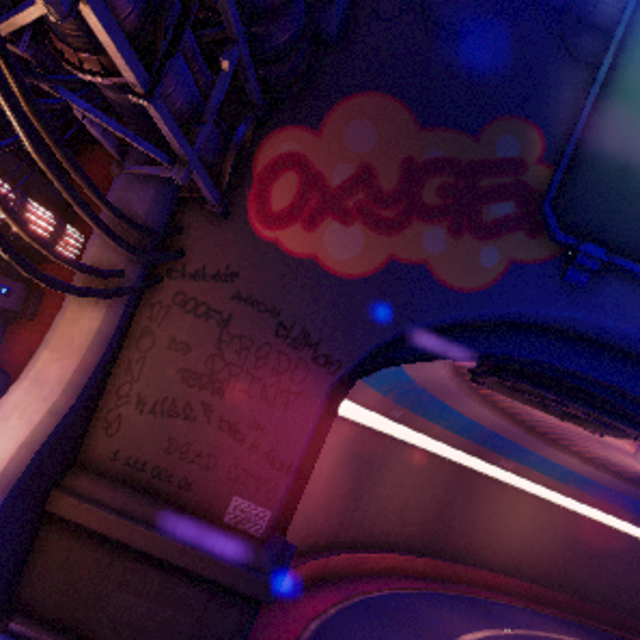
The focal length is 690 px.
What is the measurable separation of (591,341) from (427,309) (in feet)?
16.4

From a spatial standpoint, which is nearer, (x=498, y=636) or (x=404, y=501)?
(x=498, y=636)

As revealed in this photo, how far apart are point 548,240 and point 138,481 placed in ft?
34.3

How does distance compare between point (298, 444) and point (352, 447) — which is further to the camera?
point (352, 447)

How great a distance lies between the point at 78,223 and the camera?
709 inches

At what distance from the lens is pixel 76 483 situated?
14.8 m

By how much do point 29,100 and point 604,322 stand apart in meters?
11.8

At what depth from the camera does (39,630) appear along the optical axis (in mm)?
13232

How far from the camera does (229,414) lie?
1516 centimetres

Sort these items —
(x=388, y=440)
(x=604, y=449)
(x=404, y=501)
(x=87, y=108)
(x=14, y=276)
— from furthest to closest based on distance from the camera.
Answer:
1. (x=604, y=449)
2. (x=404, y=501)
3. (x=388, y=440)
4. (x=14, y=276)
5. (x=87, y=108)

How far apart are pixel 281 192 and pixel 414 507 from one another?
2896 centimetres

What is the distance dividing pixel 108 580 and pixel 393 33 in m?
13.4

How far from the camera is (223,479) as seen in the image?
589 inches

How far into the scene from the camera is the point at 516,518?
158 feet

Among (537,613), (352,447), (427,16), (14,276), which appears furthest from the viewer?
(537,613)

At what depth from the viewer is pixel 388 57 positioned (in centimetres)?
1608

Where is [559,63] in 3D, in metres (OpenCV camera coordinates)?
(5.22, -5.40, 15.89)

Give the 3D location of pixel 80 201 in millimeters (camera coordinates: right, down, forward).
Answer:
(-3368, -1579, 10267)

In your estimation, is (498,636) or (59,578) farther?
(498,636)

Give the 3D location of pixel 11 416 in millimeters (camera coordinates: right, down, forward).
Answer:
(-5594, 1844, 12600)

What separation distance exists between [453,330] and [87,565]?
10.4 meters

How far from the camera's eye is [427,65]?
16011 millimetres

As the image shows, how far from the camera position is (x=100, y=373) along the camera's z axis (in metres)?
14.1
